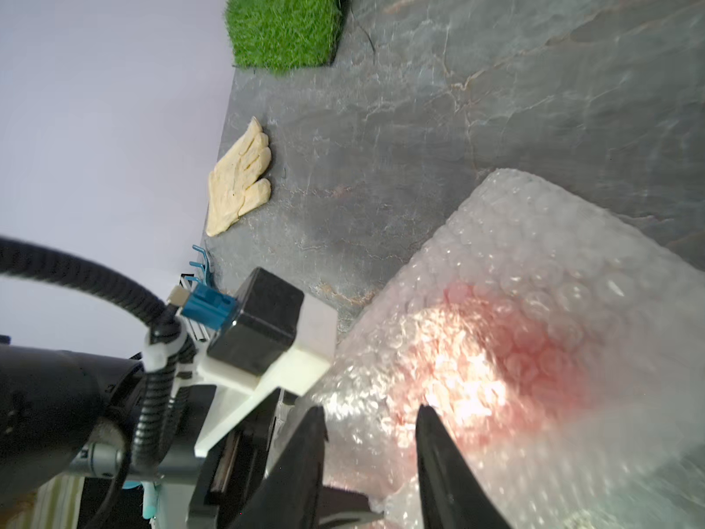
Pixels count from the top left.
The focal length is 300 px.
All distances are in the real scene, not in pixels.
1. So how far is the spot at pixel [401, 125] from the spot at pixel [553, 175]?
13.3 centimeters
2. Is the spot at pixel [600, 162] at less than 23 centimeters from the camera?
Yes
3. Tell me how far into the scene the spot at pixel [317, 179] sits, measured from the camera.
34.8 centimeters
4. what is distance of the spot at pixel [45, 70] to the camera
47.9 centimeters
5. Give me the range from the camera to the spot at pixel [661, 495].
13.3 centimeters
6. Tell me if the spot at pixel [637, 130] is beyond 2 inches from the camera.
Yes
